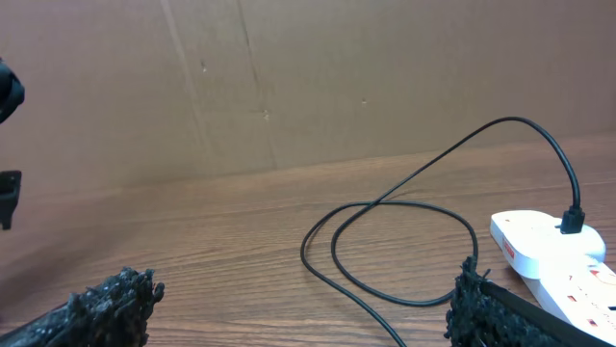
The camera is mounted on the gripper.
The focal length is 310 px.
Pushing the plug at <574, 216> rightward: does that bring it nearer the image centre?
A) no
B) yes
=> A)
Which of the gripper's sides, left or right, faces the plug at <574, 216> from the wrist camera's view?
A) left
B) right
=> B)
